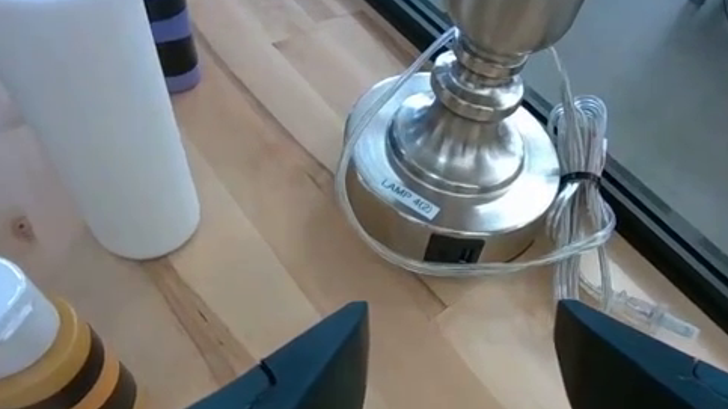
Looking at this photo, which direction (right or left) should the gripper shift to avoid the brown striped bottle?
Right
Does the white cap located at (2, 314) need to be pushed right or left to be horizontally centred in the photo?
Right
